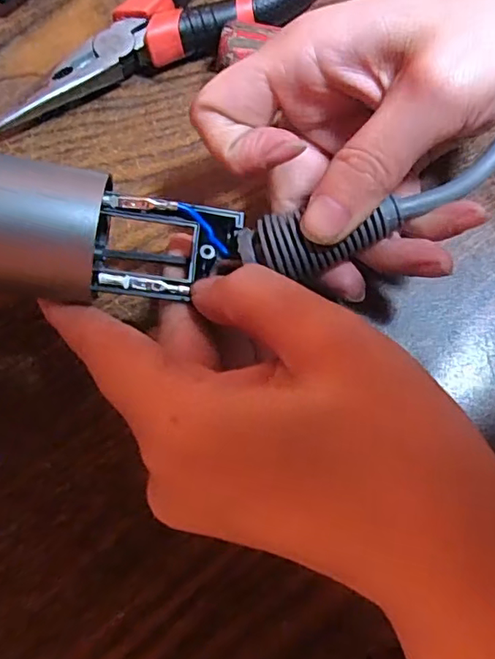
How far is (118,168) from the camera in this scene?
20.7 centimetres

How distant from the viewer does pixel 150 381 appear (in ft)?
0.428

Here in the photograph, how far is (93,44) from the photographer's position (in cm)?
20.8

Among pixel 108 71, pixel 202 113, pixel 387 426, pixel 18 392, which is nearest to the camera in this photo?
pixel 387 426

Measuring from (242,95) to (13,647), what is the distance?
6.51 inches

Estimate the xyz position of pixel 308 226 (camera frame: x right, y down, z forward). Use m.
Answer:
(0.017, -0.030, 0.156)

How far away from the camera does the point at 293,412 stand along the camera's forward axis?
0.125 meters

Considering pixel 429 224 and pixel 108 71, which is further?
pixel 108 71

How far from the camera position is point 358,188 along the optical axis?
0.493ft

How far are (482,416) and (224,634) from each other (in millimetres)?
101

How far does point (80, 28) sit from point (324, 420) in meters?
0.199

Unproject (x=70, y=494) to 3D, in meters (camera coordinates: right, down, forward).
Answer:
(-0.052, 0.048, 0.176)

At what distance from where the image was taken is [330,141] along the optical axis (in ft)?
0.562

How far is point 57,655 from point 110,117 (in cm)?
17.7

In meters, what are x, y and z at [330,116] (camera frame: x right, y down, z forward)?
(0.026, -0.066, 0.165)

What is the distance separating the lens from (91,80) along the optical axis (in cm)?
20.7

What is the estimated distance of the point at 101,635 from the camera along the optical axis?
0.167 m

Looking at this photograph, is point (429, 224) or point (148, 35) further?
point (148, 35)

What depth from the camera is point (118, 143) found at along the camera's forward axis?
210mm

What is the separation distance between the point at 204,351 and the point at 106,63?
0.411ft

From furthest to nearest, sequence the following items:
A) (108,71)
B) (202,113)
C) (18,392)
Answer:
(108,71)
(18,392)
(202,113)

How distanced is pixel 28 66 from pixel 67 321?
5.08 inches
